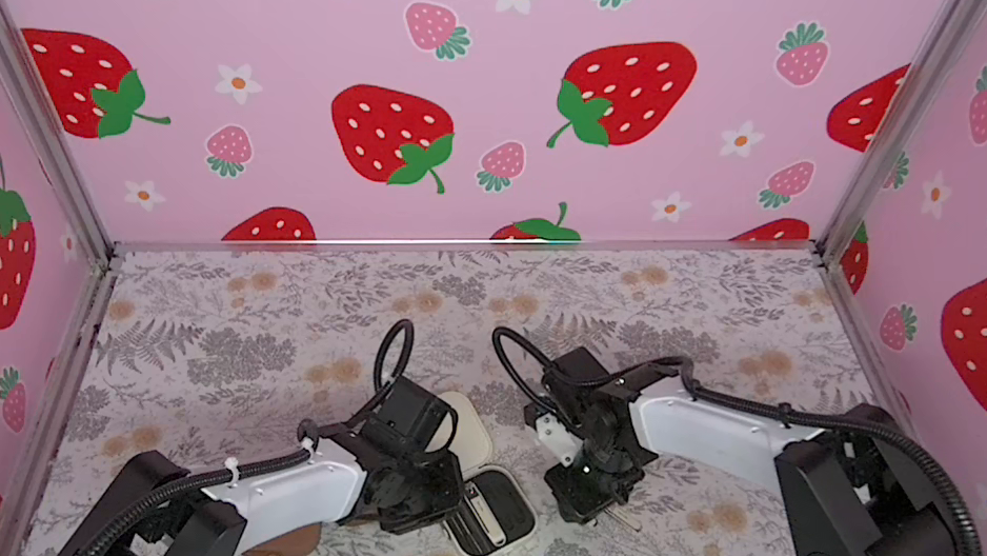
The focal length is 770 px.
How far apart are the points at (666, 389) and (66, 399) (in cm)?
81.8
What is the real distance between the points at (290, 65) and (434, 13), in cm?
20.5
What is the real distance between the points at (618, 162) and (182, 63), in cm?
63.5
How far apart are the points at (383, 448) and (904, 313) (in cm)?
81.1
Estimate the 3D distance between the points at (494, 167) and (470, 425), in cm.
40.2
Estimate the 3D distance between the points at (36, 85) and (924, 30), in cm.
116.6
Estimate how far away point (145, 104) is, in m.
1.070
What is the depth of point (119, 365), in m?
1.089
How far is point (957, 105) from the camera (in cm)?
97.9
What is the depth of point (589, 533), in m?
0.927
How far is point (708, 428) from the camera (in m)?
0.615
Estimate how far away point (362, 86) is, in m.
1.054
